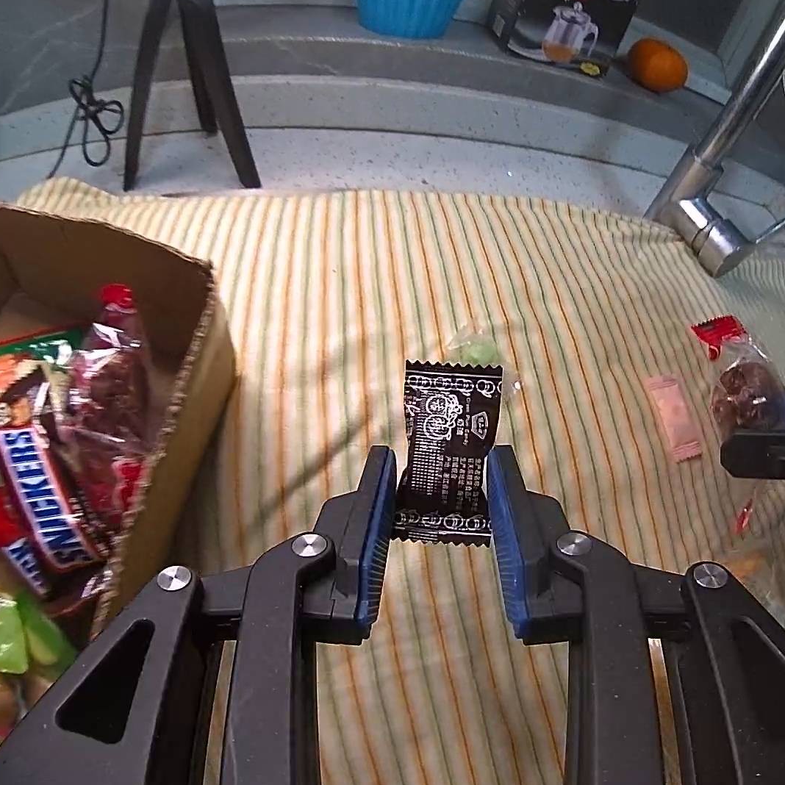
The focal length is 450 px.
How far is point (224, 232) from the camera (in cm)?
23.0
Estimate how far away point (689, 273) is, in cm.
30.5
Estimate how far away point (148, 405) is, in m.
0.13
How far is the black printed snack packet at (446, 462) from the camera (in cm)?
12.8
